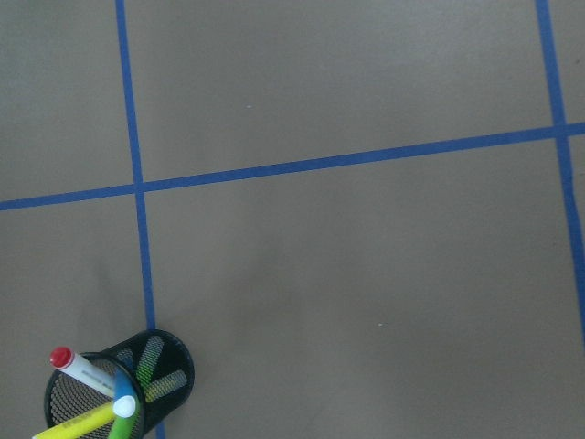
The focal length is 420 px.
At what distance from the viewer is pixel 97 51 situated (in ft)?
1.455

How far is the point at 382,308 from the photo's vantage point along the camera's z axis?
378 millimetres

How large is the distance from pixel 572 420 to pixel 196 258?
355 millimetres

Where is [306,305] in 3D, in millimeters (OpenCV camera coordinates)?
(13, 81, 392)

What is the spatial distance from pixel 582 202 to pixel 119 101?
1.451 ft

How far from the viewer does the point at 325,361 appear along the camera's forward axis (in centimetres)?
38.7

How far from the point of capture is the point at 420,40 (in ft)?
1.235

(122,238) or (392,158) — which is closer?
(392,158)

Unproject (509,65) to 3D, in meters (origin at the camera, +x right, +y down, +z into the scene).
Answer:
(0.186, -0.131, 0.360)

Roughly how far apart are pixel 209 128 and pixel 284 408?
277mm

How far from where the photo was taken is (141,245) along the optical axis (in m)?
0.429

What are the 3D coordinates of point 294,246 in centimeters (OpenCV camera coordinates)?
(0.2, 2.7, 39.6)

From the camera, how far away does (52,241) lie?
0.451 m

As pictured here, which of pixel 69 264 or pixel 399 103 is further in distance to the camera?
pixel 69 264

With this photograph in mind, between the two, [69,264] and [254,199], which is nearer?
[254,199]

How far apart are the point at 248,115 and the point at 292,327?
0.678 ft

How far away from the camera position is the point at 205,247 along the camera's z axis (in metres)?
0.414

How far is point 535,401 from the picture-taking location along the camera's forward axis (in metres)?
0.350

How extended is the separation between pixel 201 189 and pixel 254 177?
5.6cm

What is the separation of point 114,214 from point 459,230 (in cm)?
33.6

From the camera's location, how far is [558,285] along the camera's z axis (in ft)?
1.144
